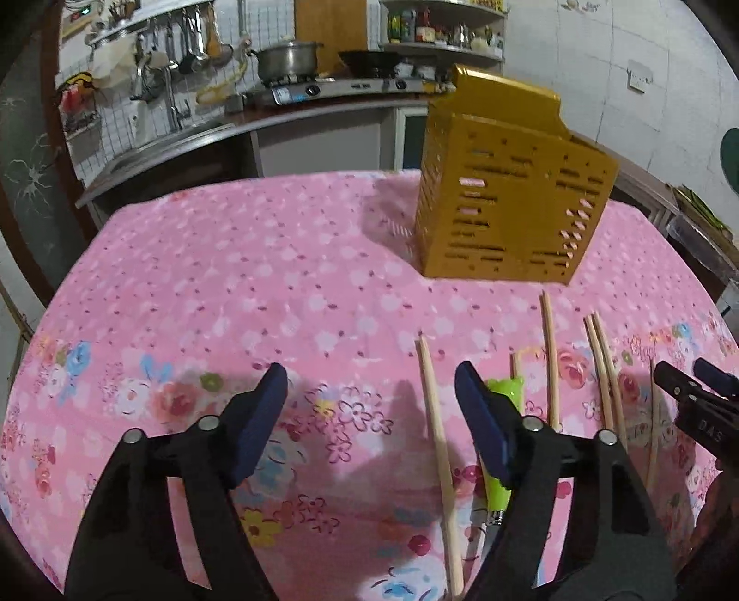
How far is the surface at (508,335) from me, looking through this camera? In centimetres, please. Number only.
18.8

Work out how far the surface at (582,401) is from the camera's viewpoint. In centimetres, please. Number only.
14.7

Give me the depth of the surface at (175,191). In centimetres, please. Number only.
75.1

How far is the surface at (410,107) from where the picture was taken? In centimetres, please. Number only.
101.9

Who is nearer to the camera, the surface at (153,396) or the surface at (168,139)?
surface at (153,396)

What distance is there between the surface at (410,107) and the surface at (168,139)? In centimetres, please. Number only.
99.1

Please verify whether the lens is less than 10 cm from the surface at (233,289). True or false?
False

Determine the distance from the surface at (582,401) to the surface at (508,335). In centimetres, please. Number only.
7.7

